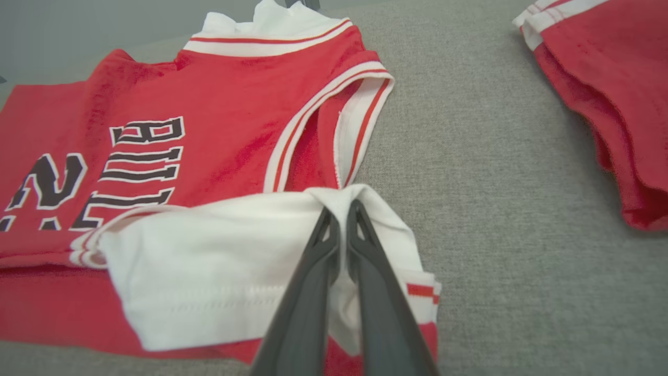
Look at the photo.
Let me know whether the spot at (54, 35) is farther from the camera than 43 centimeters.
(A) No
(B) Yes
B
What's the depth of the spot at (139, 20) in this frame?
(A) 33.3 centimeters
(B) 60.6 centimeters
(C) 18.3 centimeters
B
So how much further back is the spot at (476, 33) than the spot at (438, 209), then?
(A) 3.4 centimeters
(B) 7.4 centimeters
B
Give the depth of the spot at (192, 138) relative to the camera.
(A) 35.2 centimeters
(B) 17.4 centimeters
B
